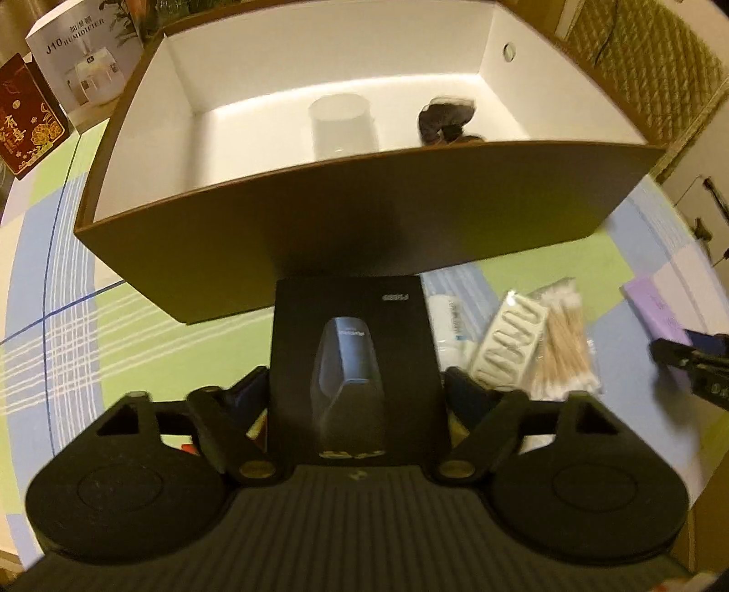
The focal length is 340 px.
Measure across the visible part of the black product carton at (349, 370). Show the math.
Real size ≈ 7.4 cm
Edges: (270, 371), (438, 370)
Apparent size = √((438 − 270)² + (371 − 370)²) = 168 px
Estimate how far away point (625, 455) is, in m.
0.05
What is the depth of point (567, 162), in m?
0.14
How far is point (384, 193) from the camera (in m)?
0.14
